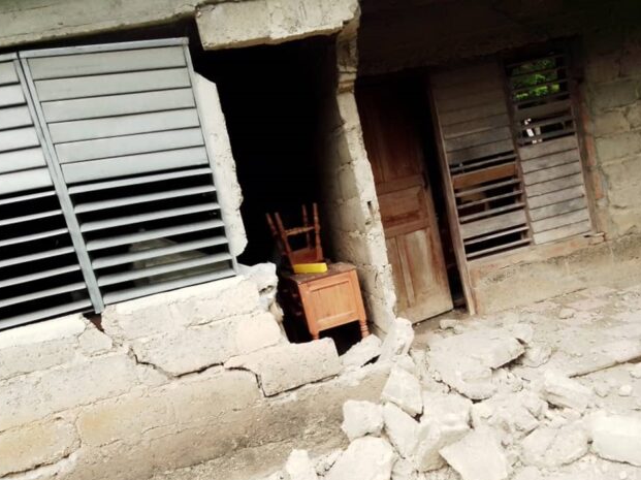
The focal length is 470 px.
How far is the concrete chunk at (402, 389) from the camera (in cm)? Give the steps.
Edge pixels: (384, 385), (423, 407)
Physical size ≈ 28.3 cm
Apparent size = √((423 − 384)² + (407 − 385)²) = 45 px
Distance from the camera = focal length × physical size / apparent size = 470 × 28.3 / 45 = 295.6 cm
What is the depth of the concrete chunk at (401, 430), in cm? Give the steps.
Edge pixels: (383, 405), (415, 448)
Physical size ≈ 32.5 cm
Apparent size = √((415 − 383)² + (448 − 405)²) = 54 px
Distance from the camera = focal length × physical size / apparent size = 470 × 32.5 / 54 = 282.9 cm
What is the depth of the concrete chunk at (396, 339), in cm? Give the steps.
Edge pixels: (403, 317), (386, 361)
Physical size ≈ 33.3 cm
Apparent size = √((403 − 386)² + (361 − 317)²) = 47 px
Distance from the camera = focal length × physical size / apparent size = 470 × 33.3 / 47 = 333.0 cm
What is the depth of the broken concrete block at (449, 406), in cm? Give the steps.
Edge pixels: (423, 407), (471, 408)
Physical size ≈ 29.3 cm
Apparent size = √((471 − 423)² + (408 − 407)²) = 48 px
Distance from the camera = focal length × physical size / apparent size = 470 × 29.3 / 48 = 286.9 cm
